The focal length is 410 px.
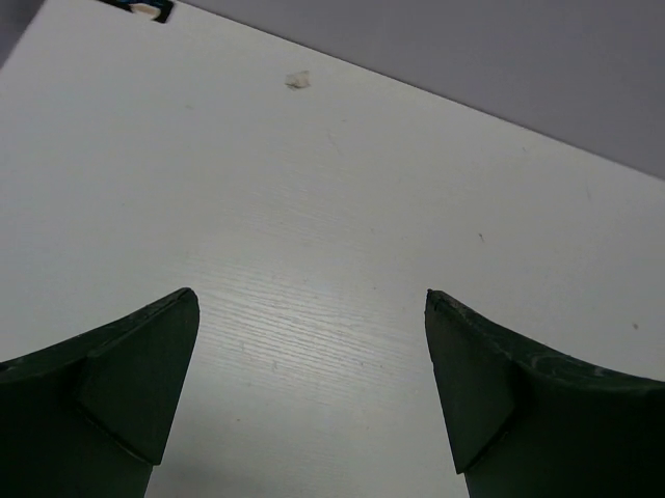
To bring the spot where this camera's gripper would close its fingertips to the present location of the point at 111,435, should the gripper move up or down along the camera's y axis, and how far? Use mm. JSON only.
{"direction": "down", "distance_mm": 24}

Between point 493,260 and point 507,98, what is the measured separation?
0.20 metres

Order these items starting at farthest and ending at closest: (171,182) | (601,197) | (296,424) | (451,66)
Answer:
(601,197), (451,66), (171,182), (296,424)

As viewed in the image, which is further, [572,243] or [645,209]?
[645,209]

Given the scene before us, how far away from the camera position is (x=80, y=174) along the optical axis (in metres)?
0.37

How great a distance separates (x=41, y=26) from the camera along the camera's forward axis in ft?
1.32

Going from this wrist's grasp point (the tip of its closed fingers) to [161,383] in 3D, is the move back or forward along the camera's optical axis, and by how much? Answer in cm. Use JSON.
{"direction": "back", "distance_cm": 3.2}

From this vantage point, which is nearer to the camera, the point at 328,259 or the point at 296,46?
the point at 328,259

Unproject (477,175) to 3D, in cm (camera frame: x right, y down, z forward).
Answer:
(17.6, -8.9, 46.9)

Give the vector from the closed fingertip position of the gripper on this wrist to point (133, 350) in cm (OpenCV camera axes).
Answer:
(-4.2, 0.7, -4.9)

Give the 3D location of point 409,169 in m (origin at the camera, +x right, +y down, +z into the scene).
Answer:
(0.094, -0.092, 0.450)

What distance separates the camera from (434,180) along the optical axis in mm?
453

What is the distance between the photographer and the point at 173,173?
1.271ft

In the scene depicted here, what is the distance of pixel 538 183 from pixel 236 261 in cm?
36.8

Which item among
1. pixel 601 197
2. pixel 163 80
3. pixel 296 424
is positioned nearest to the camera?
pixel 296 424

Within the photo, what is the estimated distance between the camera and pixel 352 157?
0.44 metres

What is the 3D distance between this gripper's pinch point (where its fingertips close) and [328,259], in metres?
0.25

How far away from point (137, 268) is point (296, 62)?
11.19 inches

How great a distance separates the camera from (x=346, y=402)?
358 millimetres

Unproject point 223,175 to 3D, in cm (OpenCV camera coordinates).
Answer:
(-9.8, -7.5, 39.8)

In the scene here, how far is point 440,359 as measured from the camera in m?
0.13

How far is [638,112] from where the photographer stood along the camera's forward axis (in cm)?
45.3

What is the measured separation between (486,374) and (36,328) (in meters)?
0.35

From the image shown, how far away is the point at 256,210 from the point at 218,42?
204 mm

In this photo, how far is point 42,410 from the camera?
0.228 feet

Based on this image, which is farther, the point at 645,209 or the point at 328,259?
the point at 645,209

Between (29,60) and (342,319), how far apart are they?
0.39m
